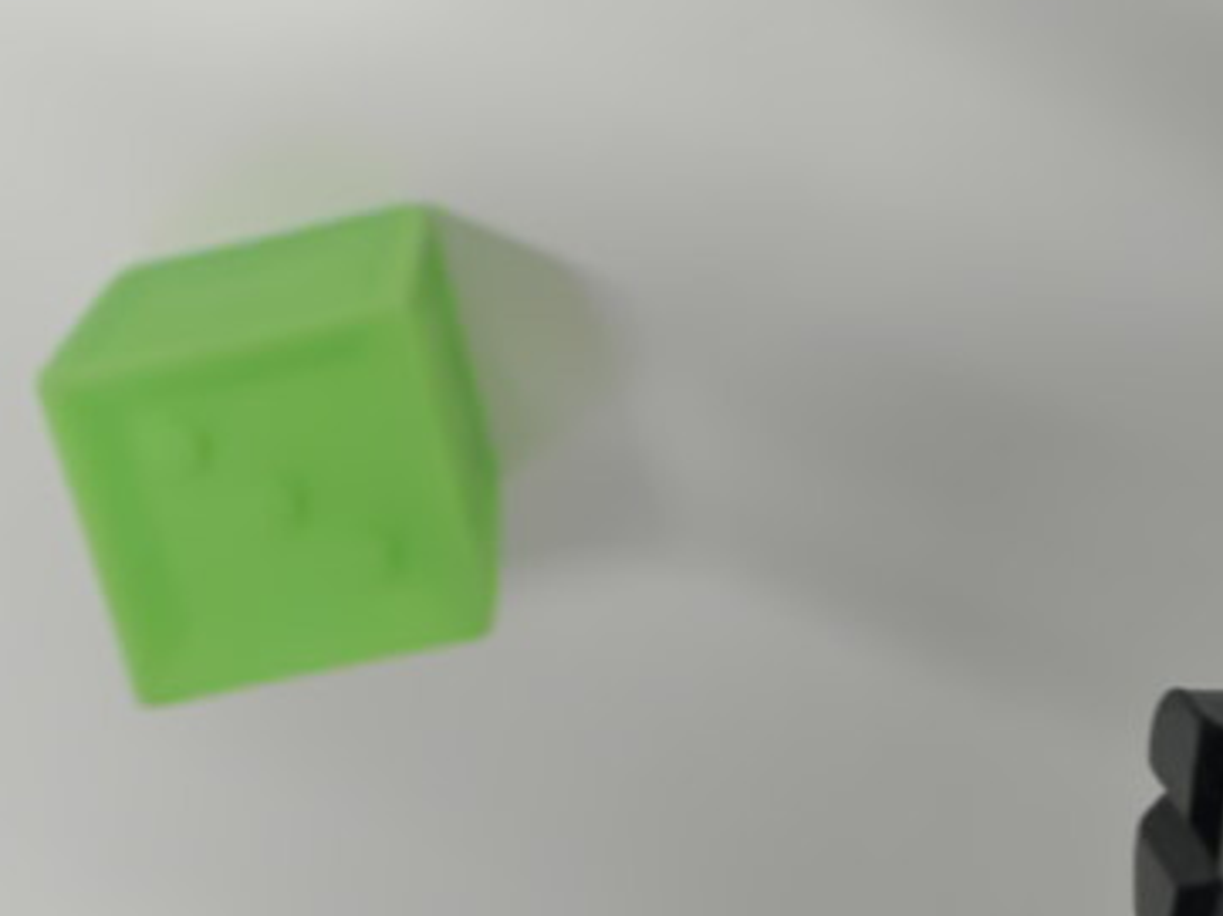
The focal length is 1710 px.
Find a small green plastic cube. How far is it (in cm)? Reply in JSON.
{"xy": [261, 403], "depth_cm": 23.7}
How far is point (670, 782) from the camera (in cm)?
31.3
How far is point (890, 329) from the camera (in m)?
0.29
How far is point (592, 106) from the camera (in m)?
0.28
